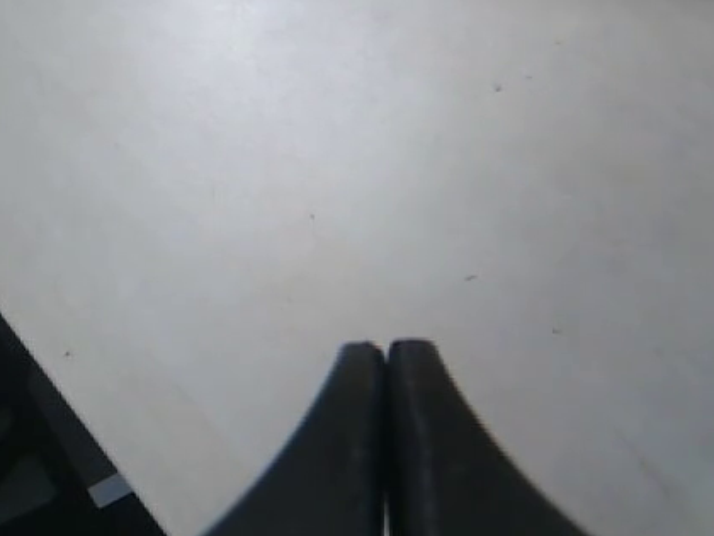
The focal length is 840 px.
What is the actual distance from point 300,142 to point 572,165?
126 millimetres

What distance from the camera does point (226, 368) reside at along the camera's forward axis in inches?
14.80

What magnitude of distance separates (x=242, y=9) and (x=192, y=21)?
28 mm

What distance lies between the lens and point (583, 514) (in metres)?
0.311

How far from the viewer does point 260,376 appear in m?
0.369

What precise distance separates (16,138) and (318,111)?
0.175 m

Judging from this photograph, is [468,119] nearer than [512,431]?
No

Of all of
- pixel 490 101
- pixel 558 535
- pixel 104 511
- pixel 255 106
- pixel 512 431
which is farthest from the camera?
pixel 104 511

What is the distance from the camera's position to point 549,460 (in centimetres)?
31.8

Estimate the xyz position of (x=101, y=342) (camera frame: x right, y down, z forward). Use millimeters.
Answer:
(-119, 34, 403)

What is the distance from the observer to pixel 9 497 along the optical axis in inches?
22.80

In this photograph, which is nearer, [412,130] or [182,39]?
[412,130]

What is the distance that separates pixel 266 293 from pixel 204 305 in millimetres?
31

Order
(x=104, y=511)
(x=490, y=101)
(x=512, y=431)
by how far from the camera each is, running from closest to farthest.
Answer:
(x=512, y=431)
(x=490, y=101)
(x=104, y=511)

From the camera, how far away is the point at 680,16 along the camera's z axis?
1.090ft

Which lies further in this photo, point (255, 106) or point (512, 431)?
point (255, 106)

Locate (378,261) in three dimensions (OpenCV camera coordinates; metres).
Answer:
(0.009, -0.003, 0.359)

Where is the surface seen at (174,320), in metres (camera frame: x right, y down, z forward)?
(-0.083, 0.024, 0.391)

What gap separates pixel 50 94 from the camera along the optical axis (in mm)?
448

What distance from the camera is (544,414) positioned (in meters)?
0.322

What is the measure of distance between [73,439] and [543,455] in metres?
0.338

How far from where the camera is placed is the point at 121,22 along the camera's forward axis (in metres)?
0.441

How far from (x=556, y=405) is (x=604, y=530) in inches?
1.75
